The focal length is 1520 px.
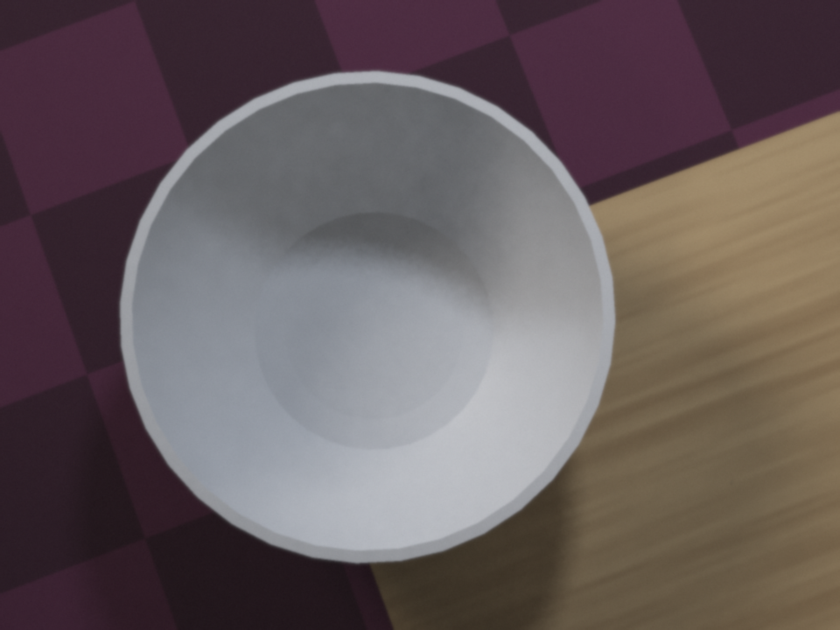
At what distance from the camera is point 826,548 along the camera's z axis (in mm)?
413

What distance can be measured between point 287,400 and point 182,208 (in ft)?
0.200

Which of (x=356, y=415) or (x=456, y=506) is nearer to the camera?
(x=456, y=506)

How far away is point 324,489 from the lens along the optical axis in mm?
401

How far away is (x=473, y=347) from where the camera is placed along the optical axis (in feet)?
1.367

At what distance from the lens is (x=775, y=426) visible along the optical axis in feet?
1.368

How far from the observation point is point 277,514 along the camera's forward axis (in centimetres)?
38.5

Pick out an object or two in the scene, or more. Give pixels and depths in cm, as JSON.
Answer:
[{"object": "bowl", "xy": [367, 317], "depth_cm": 41.9}]

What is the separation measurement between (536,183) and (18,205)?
14.8cm

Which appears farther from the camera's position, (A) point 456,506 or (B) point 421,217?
(B) point 421,217

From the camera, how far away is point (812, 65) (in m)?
0.430

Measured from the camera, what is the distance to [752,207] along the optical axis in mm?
425

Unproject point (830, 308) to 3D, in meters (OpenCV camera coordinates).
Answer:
(0.114, -0.002, 0.421)

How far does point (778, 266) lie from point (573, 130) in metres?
0.069

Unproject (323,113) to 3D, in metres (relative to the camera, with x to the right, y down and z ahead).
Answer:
(-0.025, -0.053, 0.397)

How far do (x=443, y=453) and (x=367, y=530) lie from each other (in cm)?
3.4

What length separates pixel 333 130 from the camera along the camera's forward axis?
0.404m
